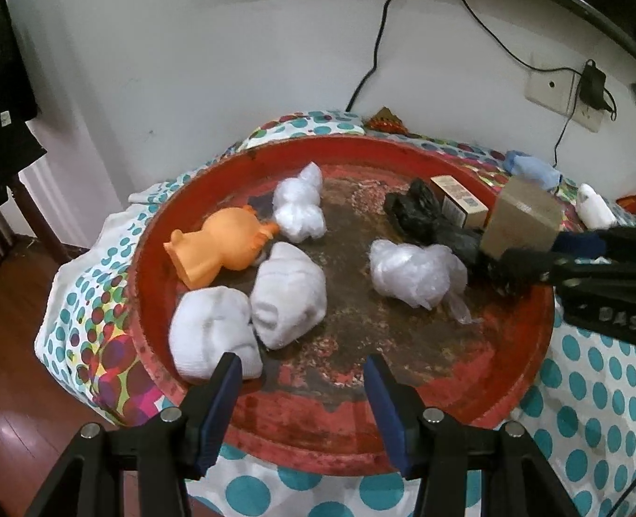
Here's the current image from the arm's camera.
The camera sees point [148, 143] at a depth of 56.7 cm.
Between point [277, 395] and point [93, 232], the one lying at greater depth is point [93, 232].
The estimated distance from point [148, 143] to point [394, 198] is 61.8 cm.
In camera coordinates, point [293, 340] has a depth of 16.5 cm.
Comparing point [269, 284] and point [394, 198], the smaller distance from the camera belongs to point [269, 284].
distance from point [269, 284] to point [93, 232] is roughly 116.9 cm
